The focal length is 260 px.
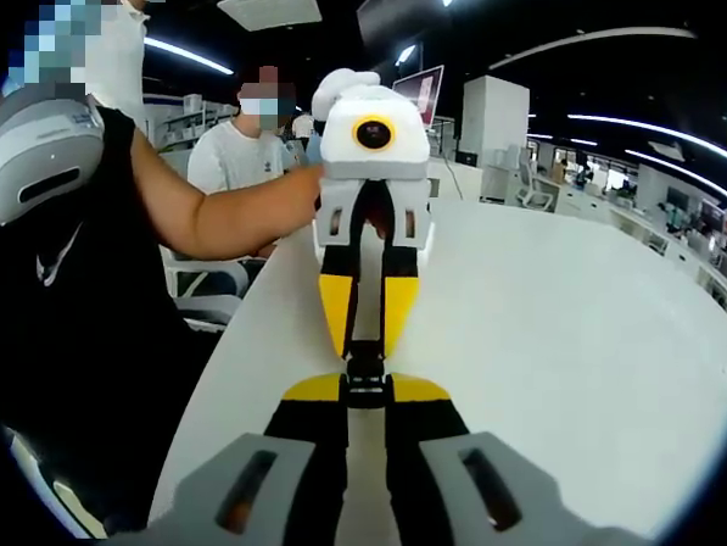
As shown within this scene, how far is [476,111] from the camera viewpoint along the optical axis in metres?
3.759

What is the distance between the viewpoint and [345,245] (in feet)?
0.536

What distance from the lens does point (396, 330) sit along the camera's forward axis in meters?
0.144

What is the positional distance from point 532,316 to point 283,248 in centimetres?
28.8

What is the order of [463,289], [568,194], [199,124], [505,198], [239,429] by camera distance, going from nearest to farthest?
[239,429]
[463,289]
[568,194]
[505,198]
[199,124]

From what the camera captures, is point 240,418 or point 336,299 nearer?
point 240,418

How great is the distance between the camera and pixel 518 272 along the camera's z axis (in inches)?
10.64

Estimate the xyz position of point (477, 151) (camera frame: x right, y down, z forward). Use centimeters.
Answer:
(212.1, -222.7, 399.5)

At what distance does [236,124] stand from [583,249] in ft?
3.109

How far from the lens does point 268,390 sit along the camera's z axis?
129 millimetres

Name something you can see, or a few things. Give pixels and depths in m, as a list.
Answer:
- buckle (365, 371): 0.125 m

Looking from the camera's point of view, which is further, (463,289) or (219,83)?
(219,83)

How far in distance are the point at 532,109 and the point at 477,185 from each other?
445.1 cm

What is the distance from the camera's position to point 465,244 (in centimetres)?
34.2

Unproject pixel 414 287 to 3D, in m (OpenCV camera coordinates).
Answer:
(0.031, 0.009, 0.152)

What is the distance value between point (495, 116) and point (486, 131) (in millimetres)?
362

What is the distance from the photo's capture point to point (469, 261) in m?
0.291

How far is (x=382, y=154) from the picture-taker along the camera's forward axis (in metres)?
0.136
